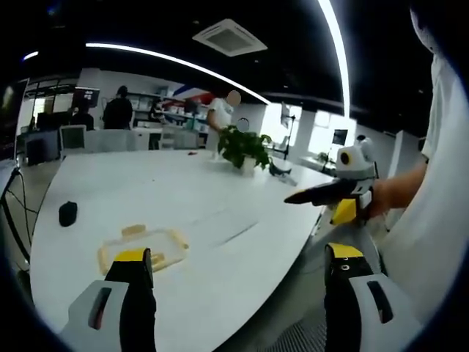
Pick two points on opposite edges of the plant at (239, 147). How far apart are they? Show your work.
True size ≈ 31.5 cm
Edge pixels: (219, 141), (268, 156)
Size in pixels = √((268 - 219)² + (156 - 141)²) = 51 px
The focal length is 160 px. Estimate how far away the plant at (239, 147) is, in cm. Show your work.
Distance = focal length × true size / size in pixels = 160 × 31.5 / 51 = 98.8 cm
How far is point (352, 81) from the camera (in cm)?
244.2
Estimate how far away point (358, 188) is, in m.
0.199
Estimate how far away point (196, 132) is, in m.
2.747
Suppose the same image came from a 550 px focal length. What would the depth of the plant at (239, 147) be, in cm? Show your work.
Distance = focal length × true size / size in pixels = 550 × 31.5 / 51 = 339.7 cm
